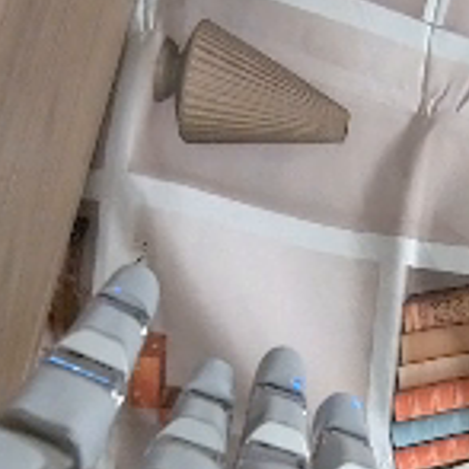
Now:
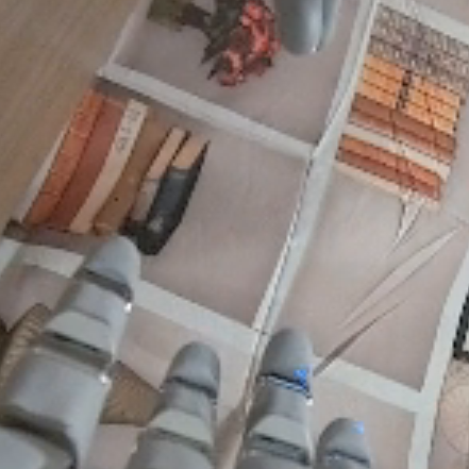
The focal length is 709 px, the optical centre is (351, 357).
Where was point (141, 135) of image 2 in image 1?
out of view
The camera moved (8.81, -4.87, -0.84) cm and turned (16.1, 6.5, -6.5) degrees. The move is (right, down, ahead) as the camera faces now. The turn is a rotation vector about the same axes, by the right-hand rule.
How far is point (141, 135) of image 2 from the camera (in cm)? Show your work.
Match in image 1: out of view, so can't triangulate
Estimated depth ≈ 58.4 cm
